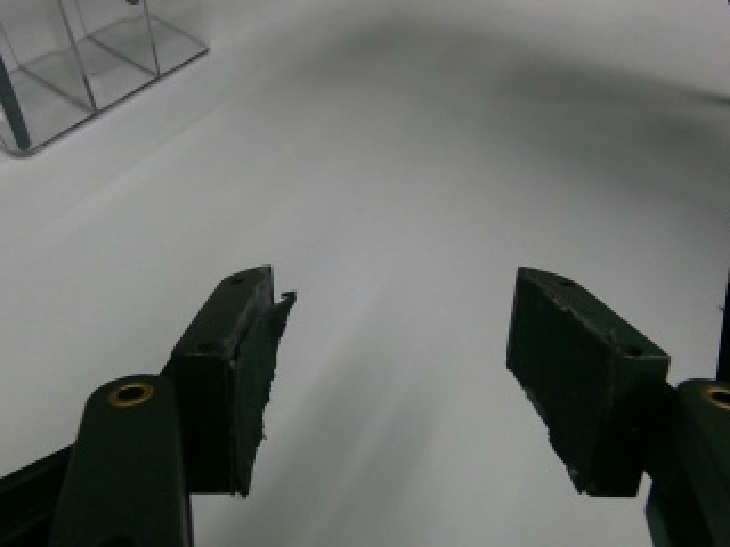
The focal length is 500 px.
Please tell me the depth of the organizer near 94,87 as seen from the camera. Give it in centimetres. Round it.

23 centimetres.

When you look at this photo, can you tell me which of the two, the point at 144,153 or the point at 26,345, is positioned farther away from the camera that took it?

The point at 144,153.

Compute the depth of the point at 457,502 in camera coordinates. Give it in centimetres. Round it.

17 centimetres.

